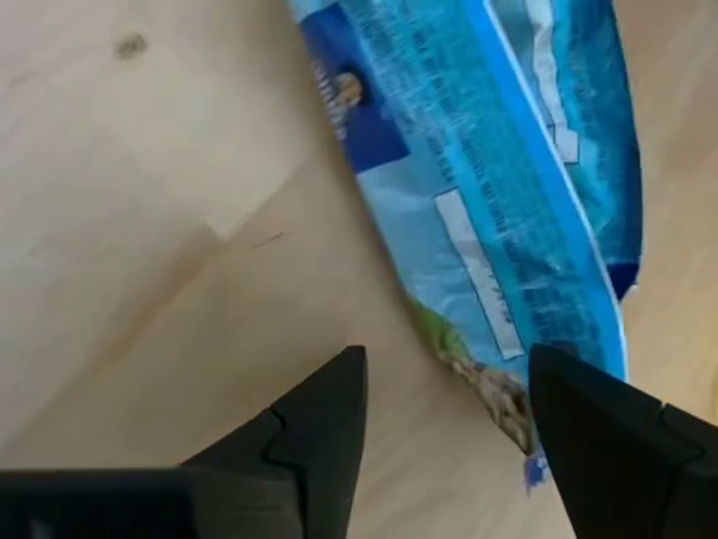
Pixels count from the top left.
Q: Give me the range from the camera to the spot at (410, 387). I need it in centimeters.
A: 11.6 cm.
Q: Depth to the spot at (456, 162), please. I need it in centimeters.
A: Its depth is about 9.4 cm.
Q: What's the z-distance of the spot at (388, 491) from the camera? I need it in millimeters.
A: Somewhere near 114 mm.
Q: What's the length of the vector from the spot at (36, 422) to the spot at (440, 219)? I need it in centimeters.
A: Looks like 8.3 cm.
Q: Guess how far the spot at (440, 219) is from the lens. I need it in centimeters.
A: The depth is 9.9 cm.
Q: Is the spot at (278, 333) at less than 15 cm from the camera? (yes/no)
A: yes
